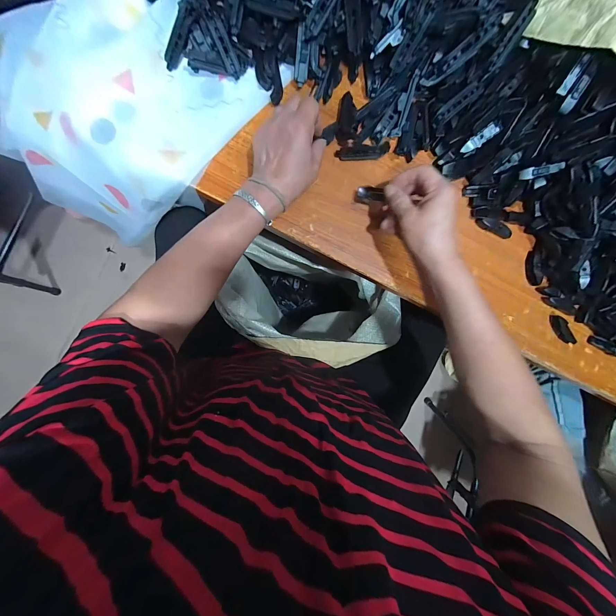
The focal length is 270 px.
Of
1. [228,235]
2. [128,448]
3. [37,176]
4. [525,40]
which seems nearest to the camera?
[128,448]

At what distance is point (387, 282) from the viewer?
1.316 ft

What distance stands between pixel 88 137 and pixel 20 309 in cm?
118.9

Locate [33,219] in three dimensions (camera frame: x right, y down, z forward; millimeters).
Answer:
(-898, -289, 873)

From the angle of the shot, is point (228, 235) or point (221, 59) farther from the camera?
point (221, 59)

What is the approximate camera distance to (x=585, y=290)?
0.393 m

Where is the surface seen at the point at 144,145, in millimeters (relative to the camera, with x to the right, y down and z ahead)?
(-216, -216, 354)

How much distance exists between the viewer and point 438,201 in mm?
302

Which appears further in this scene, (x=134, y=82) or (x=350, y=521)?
(x=134, y=82)

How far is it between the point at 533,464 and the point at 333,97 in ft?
1.656

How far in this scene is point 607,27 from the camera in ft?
0.918

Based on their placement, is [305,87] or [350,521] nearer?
[350,521]

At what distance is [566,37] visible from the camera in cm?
30.3

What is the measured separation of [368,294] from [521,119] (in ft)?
1.118

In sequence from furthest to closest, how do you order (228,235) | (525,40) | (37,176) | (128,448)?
(37,176) > (525,40) > (228,235) > (128,448)

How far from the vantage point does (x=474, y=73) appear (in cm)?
33.9

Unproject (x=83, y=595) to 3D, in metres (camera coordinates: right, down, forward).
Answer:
(-0.102, 0.130, 0.120)

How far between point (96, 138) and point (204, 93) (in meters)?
0.153

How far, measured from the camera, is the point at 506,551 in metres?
0.198

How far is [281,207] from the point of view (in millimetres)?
327

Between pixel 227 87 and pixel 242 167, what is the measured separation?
0.352 feet

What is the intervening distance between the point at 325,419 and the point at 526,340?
1.180 feet

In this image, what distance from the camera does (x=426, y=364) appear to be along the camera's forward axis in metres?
0.519
